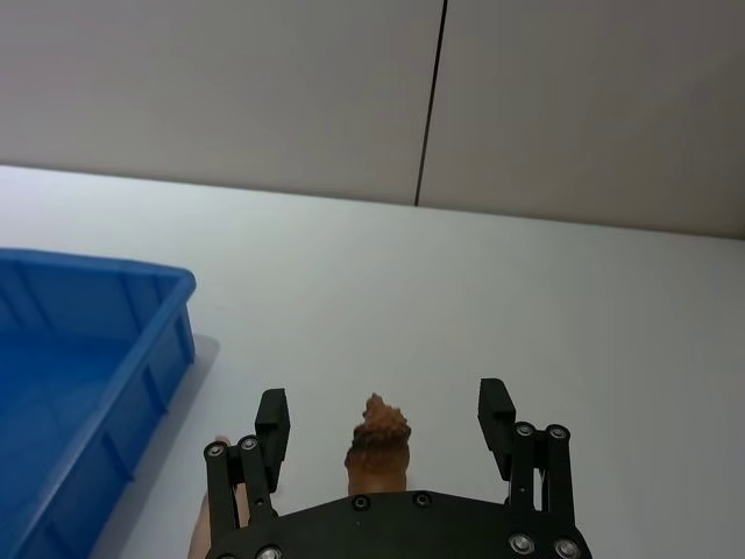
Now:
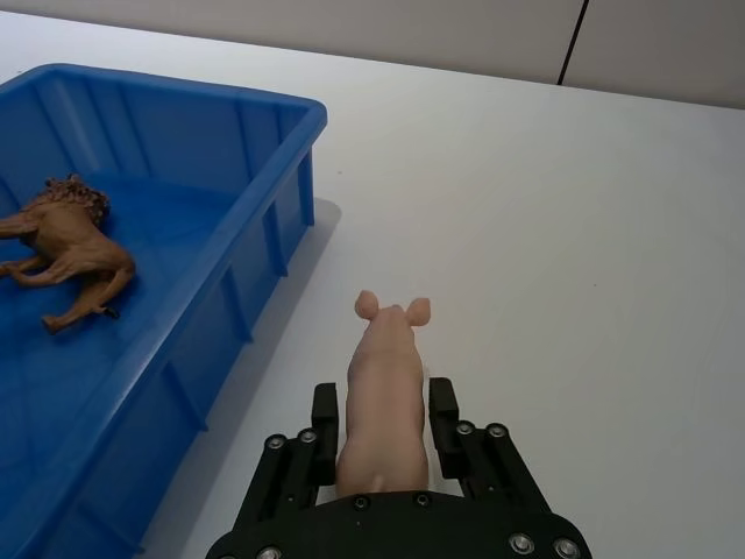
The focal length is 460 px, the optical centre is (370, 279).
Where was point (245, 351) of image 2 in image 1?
[128, 488]
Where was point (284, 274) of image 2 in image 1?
[165, 412]
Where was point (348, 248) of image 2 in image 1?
[224, 380]
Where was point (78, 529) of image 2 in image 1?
out of view
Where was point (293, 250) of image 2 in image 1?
[176, 388]
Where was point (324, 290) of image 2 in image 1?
[200, 422]
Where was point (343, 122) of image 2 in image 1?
[229, 256]
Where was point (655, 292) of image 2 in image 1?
[470, 393]
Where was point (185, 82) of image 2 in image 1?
[76, 257]
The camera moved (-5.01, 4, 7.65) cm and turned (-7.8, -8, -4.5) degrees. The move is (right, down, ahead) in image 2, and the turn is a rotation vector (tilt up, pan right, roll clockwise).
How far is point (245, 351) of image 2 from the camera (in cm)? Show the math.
Match in image 1: (128, 488)
Lens distortion: small
With the camera's turn undone = (128, 488) rotated by (7.8, 8, 4.5) degrees = (202, 392)
Parallax in x = 202 - 245 = -43 px
Pixels from centre = 202 - 370 = -168 px
Depth = (focal length * move right - pixels from centre * move ahead) / parallax = (460 * (-5.01) - (-168) * 7.65) / (-43) = (-2304.6 - (-1285.2)) / (-43) = -1019.4 / (-43) = 23.7 cm
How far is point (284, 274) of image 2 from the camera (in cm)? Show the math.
Match in image 1: (165, 412)
Lens distortion: small
With the camera's turn undone = (165, 412) rotated by (7.8, 8, 4.5) degrees = (236, 329)
Parallax in y = 329 - 274 = 55 px
Pixels from centre = 329 - 279 = 50 px
Depth = (focal length * move down - pixels from centre * move ahead) / parallax = (460 * 4 - 50 * 7.65) / 55 = (1840 - 382.5) / 55 = 1457.5 / 55 = 26.5 cm
